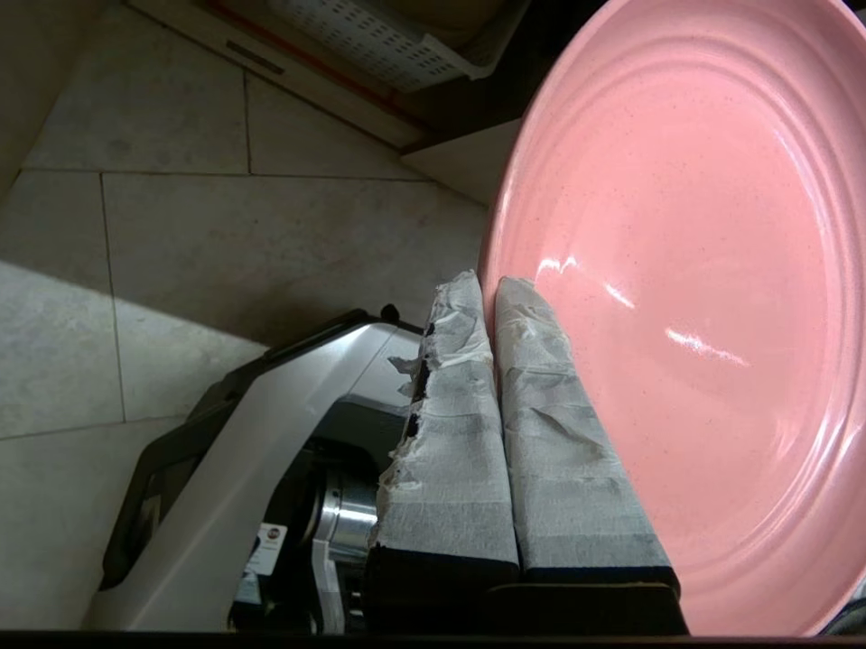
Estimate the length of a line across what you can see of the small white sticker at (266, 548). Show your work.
Real size ≈ 5.8 cm
Opposite edges: (257, 574), (275, 525)
Apparent size = √((275 - 257)² + (574 - 525)²) = 52 px
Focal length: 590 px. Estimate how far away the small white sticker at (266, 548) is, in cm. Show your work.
Distance = focal length · real size / apparent size = 590 · 5.8 / 52 = 65.8 cm
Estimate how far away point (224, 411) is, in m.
0.620
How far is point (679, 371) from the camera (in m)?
0.177
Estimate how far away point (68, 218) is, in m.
0.713
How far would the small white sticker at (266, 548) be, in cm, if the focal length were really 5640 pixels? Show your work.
Distance = focal length · real size / apparent size = 5640 · 5.8 / 52 = 629.1 cm
